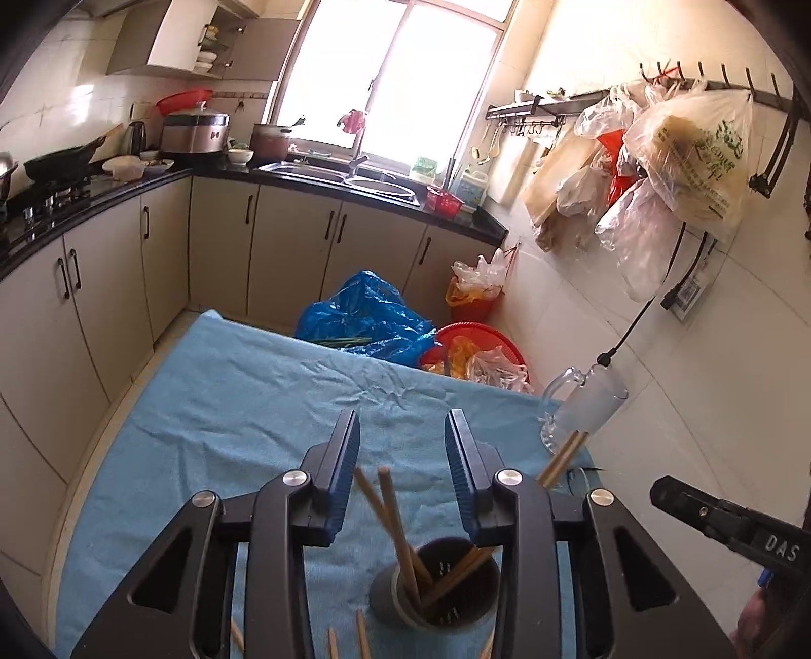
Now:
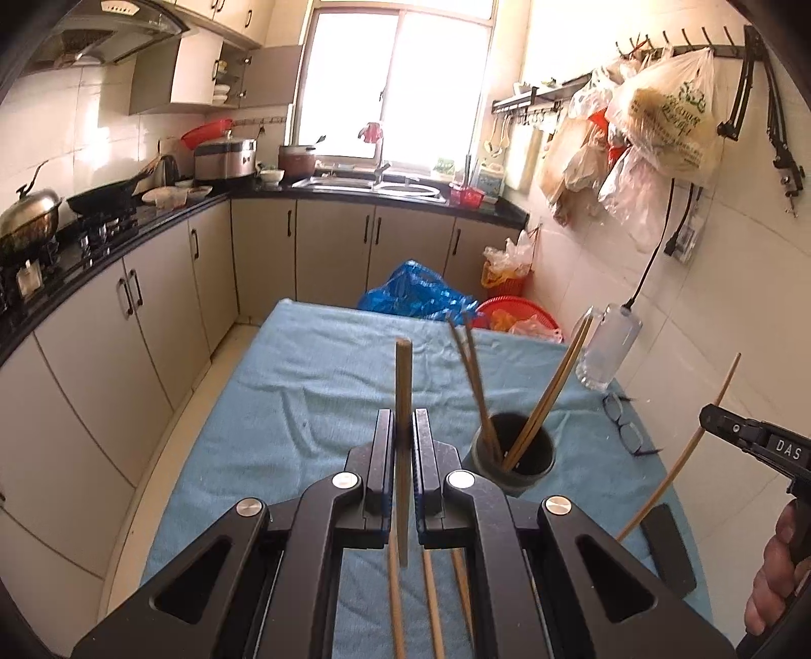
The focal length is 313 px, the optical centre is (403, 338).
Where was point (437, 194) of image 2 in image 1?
[412, 196]
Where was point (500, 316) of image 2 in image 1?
[461, 343]
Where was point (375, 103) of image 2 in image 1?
[364, 91]
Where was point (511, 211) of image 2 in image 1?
[489, 224]
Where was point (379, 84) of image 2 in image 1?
[372, 72]
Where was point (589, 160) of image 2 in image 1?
[588, 184]
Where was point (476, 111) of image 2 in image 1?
[469, 114]
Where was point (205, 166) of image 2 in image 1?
[171, 137]
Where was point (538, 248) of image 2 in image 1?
[513, 269]
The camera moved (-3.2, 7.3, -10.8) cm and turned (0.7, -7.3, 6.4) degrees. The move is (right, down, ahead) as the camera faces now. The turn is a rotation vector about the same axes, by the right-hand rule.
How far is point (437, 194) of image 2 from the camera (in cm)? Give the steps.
Match in image 1: (412, 196)
Lens distortion: too large to triangulate
Estimated depth ≈ 149.9 cm
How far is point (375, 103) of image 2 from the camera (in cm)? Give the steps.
Match in image 1: (364, 91)
Lens distortion: too large to triangulate
Estimated depth ≈ 150.9 cm
